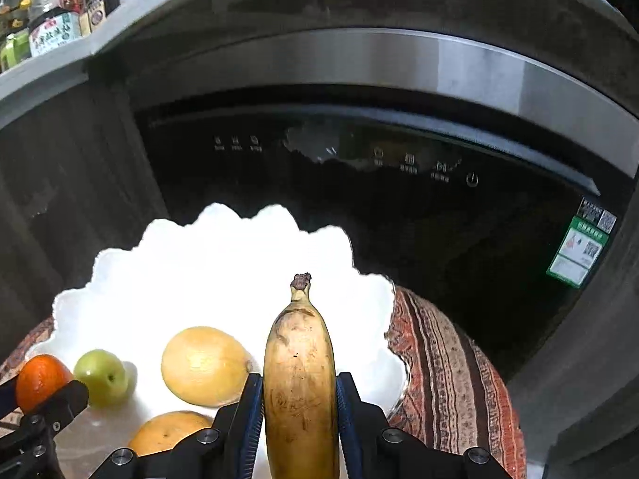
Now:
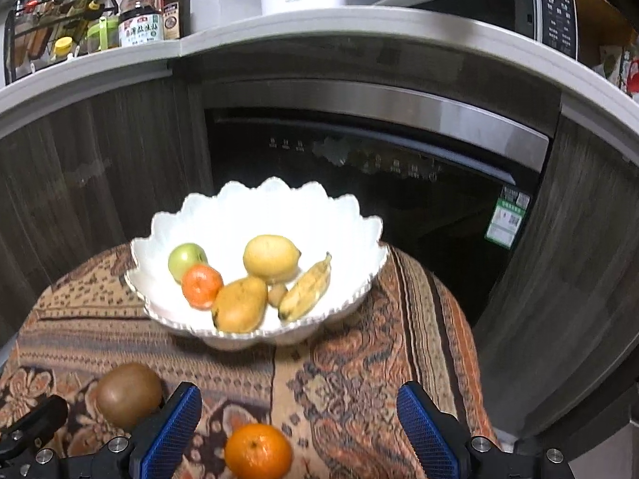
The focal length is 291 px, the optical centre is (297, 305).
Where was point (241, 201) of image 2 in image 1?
[172, 248]
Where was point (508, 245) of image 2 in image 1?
[578, 283]
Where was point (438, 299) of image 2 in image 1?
[482, 394]
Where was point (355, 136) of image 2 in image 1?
[338, 119]
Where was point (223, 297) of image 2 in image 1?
hidden
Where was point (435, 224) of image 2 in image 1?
[474, 252]
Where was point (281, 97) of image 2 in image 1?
[219, 76]
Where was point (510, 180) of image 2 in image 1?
[591, 186]
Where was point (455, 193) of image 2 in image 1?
[507, 207]
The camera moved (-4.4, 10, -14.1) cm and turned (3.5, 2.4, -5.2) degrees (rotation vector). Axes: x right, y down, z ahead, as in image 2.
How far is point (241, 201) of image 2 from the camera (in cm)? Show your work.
Match in image 1: (172, 248)
Lens distortion: too large to triangulate
Depth by eye ≈ 39.4 cm
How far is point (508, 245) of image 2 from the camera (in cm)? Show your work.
Match in image 1: (578, 283)
Lens distortion: too large to triangulate
Depth by eye ≈ 33.0 cm
